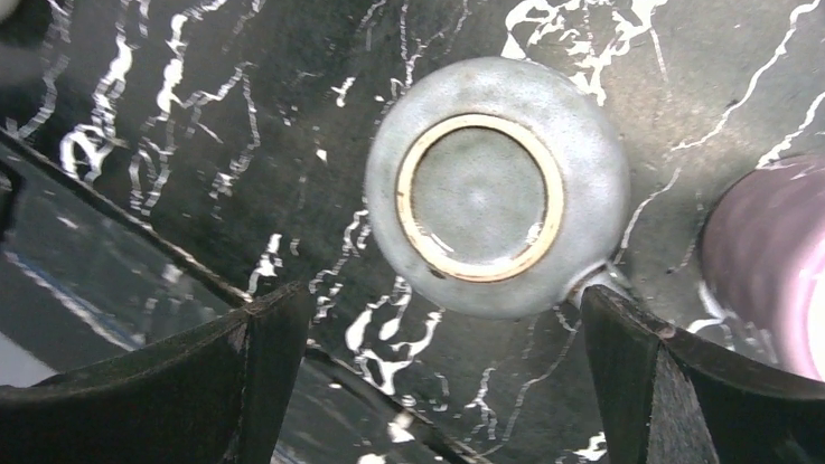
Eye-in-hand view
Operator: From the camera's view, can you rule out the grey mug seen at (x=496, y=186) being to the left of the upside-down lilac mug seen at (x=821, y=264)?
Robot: no
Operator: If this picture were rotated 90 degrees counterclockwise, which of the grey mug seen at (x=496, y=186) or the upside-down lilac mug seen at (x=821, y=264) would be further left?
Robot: the grey mug
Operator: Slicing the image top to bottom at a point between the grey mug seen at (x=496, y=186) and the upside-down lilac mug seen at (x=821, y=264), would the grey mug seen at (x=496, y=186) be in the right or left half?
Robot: left
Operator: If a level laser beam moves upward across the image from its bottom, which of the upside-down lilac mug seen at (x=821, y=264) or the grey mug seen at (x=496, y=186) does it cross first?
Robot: the upside-down lilac mug
